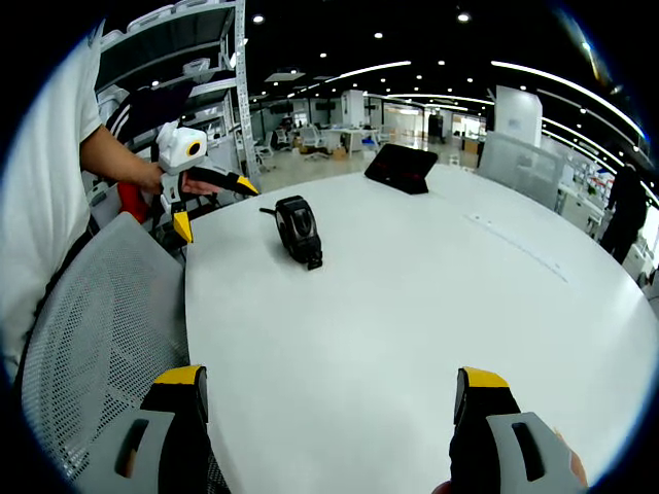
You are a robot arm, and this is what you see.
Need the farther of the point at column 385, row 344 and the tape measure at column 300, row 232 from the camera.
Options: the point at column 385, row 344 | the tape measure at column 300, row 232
the tape measure at column 300, row 232
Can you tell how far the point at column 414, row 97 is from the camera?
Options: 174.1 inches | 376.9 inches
174.1 inches
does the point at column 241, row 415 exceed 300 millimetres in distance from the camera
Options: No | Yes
No
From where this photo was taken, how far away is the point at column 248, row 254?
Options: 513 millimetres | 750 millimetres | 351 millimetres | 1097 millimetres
351 millimetres
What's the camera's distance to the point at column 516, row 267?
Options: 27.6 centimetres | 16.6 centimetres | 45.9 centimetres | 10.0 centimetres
27.6 centimetres
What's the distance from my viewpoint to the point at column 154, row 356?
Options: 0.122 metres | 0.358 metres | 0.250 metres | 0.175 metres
0.175 metres
